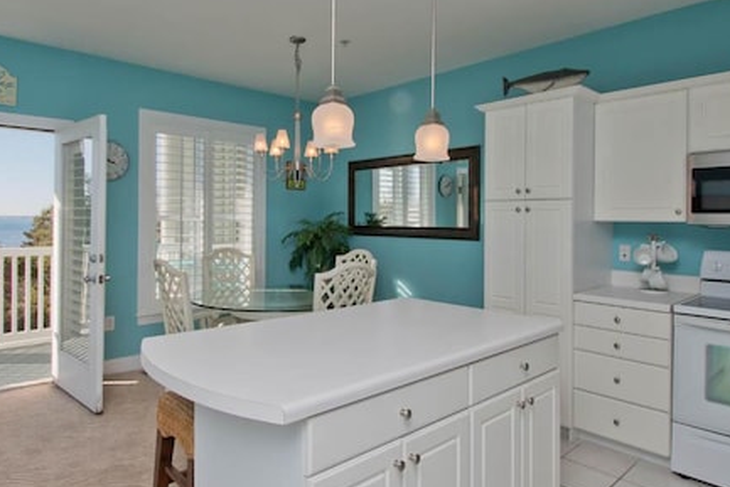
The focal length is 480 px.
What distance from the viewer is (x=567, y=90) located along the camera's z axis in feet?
9.46

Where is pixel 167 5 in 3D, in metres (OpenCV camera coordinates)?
(-1.20, -1.45, 2.81)

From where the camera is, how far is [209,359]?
138 cm

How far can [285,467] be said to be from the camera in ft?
3.85

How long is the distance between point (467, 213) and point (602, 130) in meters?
1.28

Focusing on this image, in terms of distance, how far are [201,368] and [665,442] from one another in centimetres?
252

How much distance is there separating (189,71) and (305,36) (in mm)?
1414

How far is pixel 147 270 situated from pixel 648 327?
3668 millimetres

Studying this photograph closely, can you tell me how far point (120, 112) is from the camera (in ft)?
12.8

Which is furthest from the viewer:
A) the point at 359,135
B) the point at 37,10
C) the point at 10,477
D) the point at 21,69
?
the point at 359,135

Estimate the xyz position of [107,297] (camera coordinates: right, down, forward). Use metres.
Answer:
(-2.12, 0.43, 3.87)

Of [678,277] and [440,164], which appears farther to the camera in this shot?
[440,164]

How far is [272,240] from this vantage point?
195 inches

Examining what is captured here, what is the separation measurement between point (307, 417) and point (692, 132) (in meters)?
2.69

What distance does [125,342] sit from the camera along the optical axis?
4.00 m

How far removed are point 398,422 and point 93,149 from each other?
9.29ft

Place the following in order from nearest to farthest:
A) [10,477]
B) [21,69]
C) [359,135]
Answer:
[10,477]
[21,69]
[359,135]

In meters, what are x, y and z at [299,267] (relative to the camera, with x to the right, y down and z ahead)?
(-0.70, 0.24, 5.05)

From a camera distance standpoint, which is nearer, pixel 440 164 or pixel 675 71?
pixel 675 71

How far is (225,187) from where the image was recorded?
4.56 m

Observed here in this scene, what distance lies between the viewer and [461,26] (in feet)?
10.4

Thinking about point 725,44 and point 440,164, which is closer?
point 725,44

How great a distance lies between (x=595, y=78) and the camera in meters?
3.32
